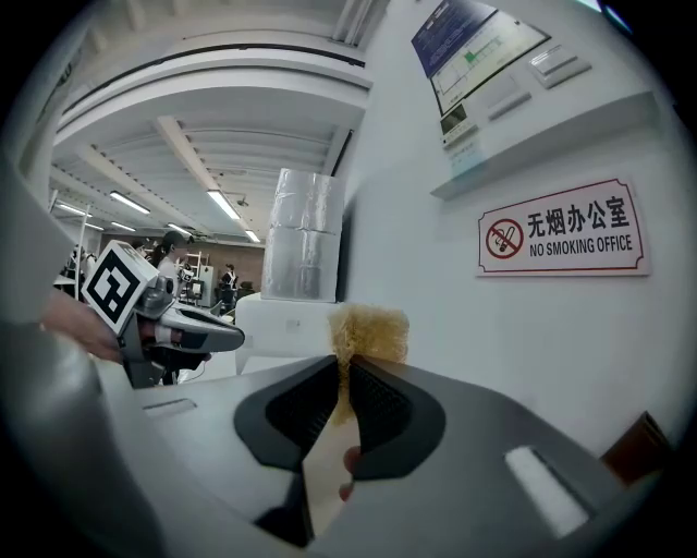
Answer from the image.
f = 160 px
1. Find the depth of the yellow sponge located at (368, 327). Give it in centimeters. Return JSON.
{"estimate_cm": 11.2}
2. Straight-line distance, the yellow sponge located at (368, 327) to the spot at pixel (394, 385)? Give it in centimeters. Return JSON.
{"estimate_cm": 4.8}
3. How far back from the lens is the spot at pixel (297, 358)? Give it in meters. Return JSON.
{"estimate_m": 0.657}
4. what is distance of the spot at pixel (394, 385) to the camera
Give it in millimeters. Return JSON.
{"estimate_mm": 67}
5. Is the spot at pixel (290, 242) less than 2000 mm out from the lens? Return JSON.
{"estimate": true}
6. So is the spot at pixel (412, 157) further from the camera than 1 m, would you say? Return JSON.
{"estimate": false}
